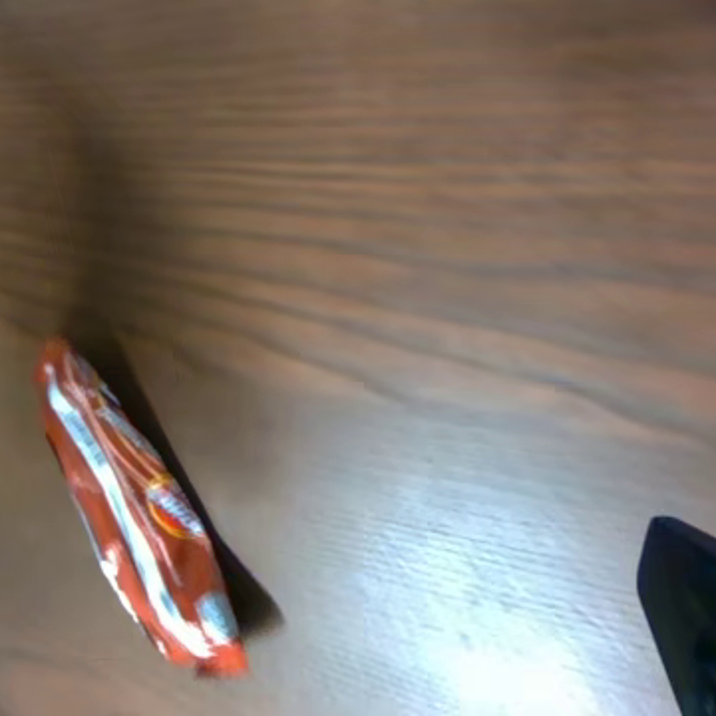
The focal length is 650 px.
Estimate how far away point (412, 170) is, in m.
0.233
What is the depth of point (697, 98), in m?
0.192
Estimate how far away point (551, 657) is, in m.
0.237
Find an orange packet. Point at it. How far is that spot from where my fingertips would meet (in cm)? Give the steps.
Where the fingertips would meet: pixel (293, 592), depth ~ 9.5 cm
Orange packet: pixel (148, 534), depth ~ 28.7 cm
Ahead = object depth - fingertip depth = 28.7 - 9.5 = 19.2 cm
Right of the fingertips ~ -6.5 cm
Down from the fingertips ~ 4.5 cm
Total distance = sqrt(ahead**2 + right**2 + down**2) = sqrt(19.2**2 + (-6.5)**2 + 4.5**2) = 20.8 cm
